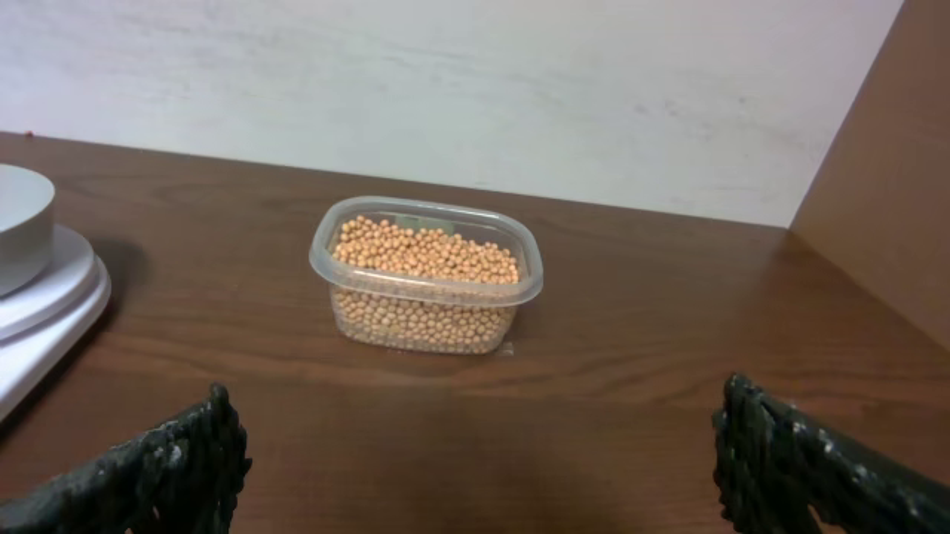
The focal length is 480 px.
Which side would I find the scale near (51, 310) on relative to my fingers, left or right?
Left
Sideways distance, fingertips to the white bowl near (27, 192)?
Left: 0.283 m
Along the gripper's pointing direction, would the white bowl lie beyond a 0.3 m advance?
No
